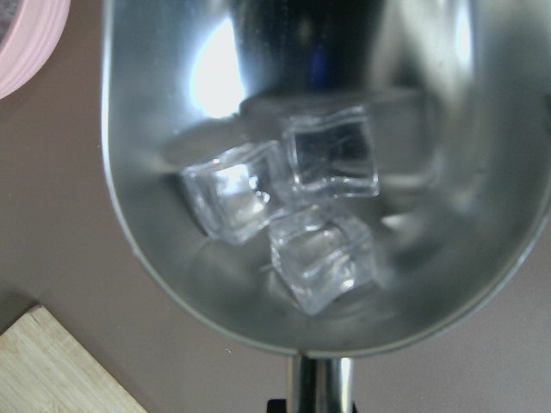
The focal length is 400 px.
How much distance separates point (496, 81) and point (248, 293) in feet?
0.493

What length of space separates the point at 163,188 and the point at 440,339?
251 millimetres

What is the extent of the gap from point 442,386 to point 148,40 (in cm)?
32.1

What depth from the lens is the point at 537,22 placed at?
174 mm

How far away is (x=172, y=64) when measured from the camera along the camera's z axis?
0.560 ft

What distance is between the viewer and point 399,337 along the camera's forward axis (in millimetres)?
128

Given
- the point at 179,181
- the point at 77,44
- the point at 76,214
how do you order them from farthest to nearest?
the point at 76,214
the point at 77,44
the point at 179,181

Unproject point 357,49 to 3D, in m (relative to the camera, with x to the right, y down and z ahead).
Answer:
(0.039, -0.075, 0.192)

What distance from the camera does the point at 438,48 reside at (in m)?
0.188

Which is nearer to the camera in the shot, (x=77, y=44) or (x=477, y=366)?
(x=77, y=44)

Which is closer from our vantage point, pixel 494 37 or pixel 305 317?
pixel 305 317

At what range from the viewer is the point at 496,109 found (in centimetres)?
18.7

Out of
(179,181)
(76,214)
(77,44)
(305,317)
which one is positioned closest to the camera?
(305,317)

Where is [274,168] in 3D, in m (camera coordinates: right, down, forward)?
(-0.001, -0.017, 0.185)

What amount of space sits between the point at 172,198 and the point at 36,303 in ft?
0.767

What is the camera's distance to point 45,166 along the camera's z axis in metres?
0.307

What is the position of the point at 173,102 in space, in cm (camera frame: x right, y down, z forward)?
(-4.5, -4.5, 17.4)

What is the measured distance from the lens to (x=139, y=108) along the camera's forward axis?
0.168m

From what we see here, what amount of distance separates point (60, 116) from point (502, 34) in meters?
0.291

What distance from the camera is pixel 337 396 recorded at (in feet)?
0.337

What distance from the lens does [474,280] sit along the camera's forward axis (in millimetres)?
166

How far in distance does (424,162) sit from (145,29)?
13.9cm
